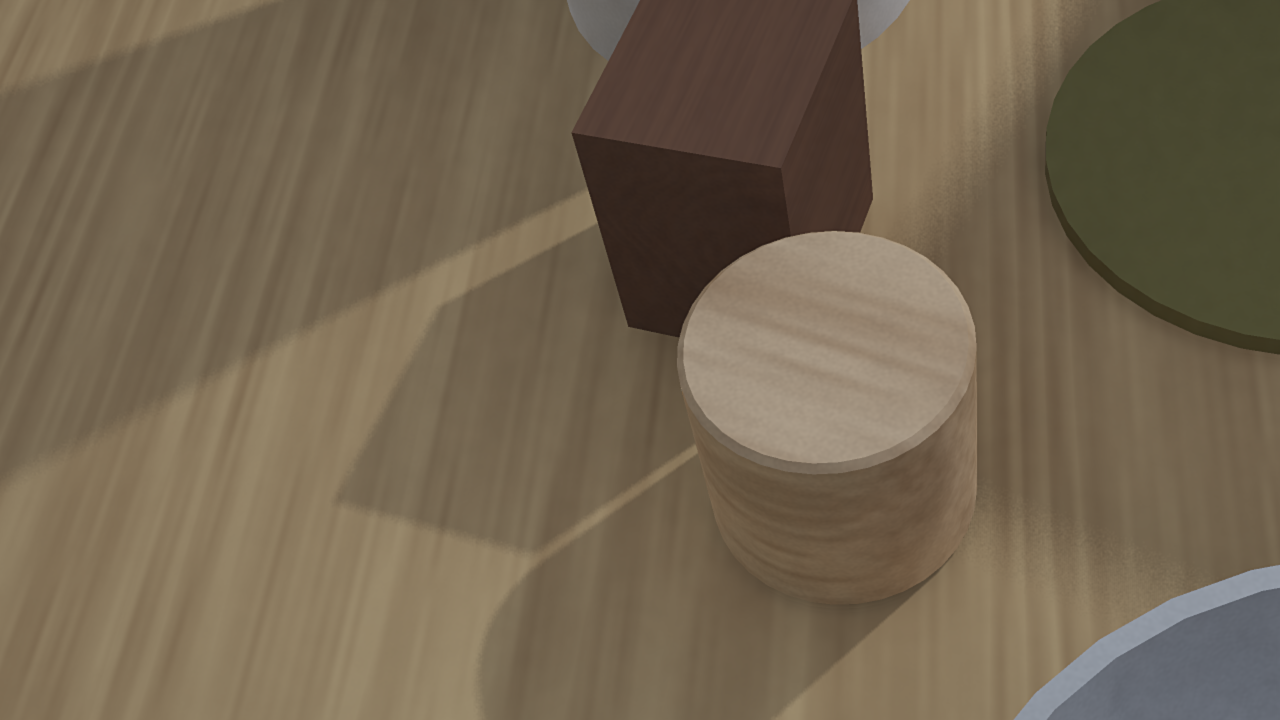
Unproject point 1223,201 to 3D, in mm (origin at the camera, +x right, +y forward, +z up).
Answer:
(101, 280, 27)

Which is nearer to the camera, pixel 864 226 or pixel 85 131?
pixel 864 226

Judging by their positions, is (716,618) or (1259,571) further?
(716,618)

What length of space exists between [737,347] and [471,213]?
0.317 feet

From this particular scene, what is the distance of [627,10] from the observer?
0.312 meters

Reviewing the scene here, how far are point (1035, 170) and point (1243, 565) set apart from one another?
0.280 feet

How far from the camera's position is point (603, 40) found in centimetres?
32.7

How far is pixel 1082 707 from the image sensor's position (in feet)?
0.650

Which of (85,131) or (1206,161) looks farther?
(85,131)

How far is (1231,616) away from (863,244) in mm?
75

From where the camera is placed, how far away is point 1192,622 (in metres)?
0.200

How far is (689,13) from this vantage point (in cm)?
26.1

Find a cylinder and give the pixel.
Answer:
(834, 414)

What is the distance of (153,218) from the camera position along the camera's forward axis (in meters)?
0.327

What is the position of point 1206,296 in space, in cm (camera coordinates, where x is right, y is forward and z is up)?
(9.4, 26.9, 1.1)

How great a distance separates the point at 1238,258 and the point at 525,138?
136 mm

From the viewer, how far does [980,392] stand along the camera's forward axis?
0.270 meters

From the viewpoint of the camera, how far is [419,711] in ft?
0.833
